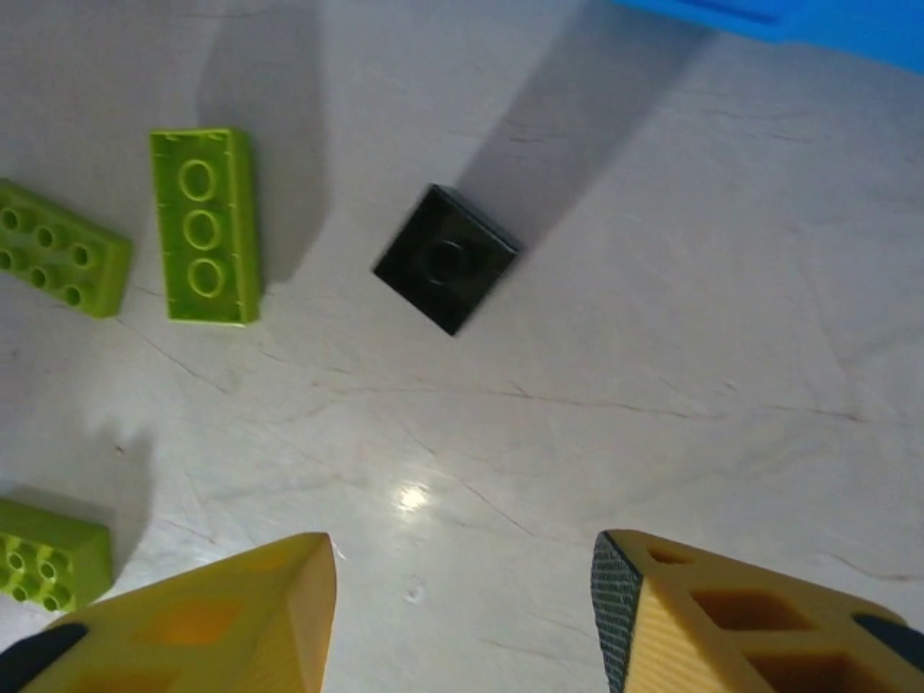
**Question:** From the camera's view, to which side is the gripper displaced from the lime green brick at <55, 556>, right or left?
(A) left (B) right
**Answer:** B

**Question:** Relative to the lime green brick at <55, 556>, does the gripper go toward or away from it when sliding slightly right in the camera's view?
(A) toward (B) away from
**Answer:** B

